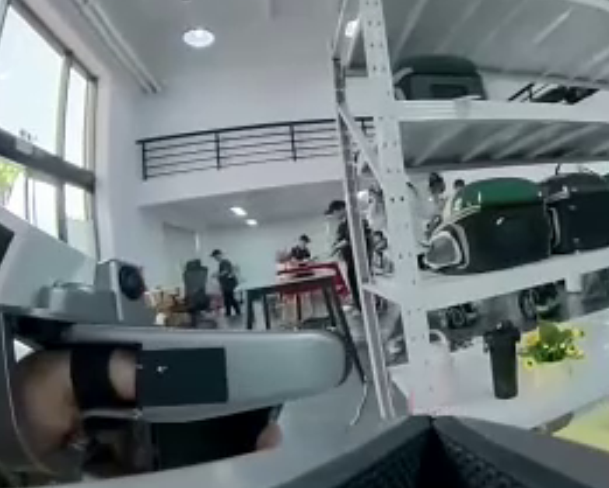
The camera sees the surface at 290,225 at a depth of 803.3 centimetres.
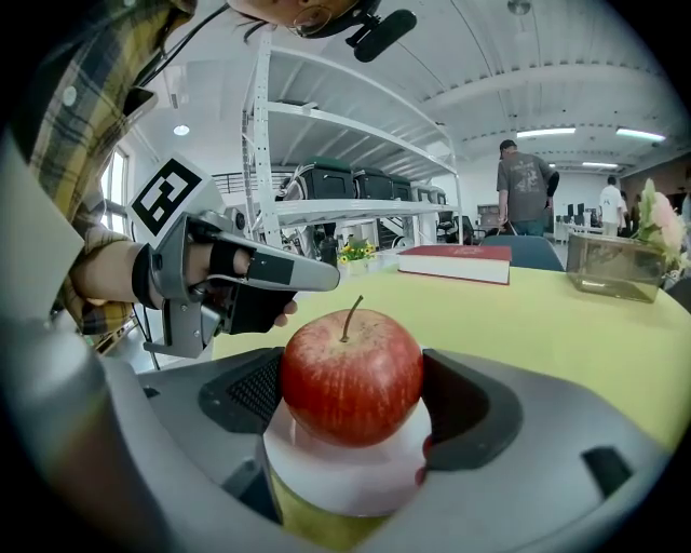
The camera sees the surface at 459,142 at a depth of 294.8 centimetres.
